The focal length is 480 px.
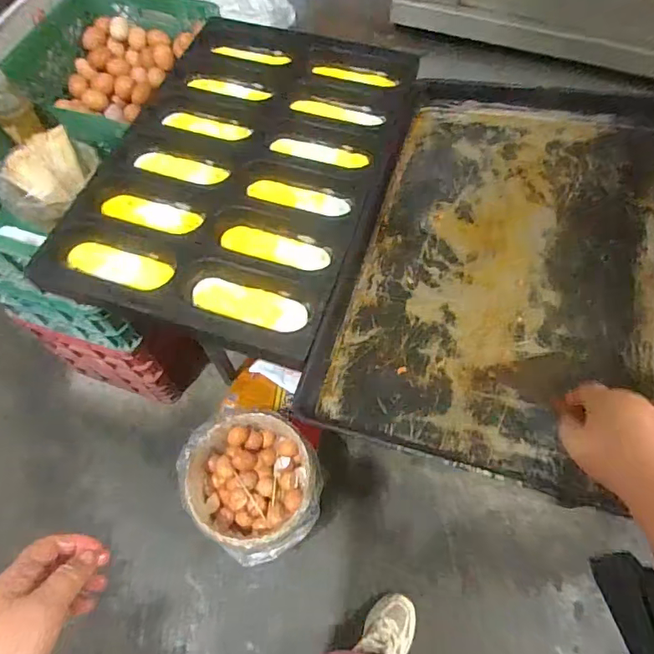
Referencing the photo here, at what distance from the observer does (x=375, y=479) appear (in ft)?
4.195

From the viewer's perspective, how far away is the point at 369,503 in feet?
4.163

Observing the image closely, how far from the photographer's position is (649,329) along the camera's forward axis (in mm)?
585

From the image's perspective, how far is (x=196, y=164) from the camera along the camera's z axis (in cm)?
74.8

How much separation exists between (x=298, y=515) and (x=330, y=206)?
2.103 feet

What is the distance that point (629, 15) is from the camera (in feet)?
3.288

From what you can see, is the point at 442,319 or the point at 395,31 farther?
the point at 395,31

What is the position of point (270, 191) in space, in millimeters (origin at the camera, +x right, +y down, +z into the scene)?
(-86, -207, 731)

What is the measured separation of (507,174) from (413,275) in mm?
229

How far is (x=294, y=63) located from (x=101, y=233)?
46.4 cm

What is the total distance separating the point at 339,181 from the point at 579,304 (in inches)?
14.63

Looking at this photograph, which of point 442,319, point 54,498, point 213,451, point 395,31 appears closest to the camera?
point 442,319

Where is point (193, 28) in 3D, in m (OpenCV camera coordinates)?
(-0.289, -0.646, 1.028)

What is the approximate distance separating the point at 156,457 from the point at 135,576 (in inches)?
10.92

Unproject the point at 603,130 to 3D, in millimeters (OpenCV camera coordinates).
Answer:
(423, -301, 738)

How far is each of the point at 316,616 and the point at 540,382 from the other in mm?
931

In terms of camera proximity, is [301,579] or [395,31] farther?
[301,579]

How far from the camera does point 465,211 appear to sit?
2.336 ft

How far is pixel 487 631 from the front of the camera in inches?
45.19

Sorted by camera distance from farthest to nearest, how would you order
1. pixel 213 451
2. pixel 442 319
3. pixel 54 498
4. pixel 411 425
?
1. pixel 54 498
2. pixel 213 451
3. pixel 442 319
4. pixel 411 425

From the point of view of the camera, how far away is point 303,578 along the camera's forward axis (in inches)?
47.85

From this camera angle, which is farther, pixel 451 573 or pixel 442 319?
pixel 451 573

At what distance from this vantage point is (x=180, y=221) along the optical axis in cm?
70.7
